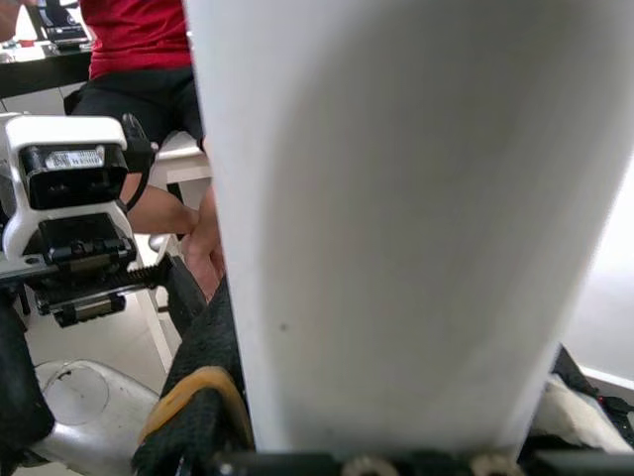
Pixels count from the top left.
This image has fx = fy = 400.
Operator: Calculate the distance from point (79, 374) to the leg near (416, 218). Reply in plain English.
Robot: A string stretched from point (79, 374) to the leg near (416, 218) would measure 0.364 m.
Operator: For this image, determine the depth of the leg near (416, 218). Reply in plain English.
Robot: From where the picture was taken, the leg near (416, 218) is about 0.046 m away.
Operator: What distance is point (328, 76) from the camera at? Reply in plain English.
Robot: The distance from the camera to point (328, 76) is 0.042 m.
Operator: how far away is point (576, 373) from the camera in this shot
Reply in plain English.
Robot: Point (576, 373) is at a depth of 0.073 m.
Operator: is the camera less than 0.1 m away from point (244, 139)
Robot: Yes.
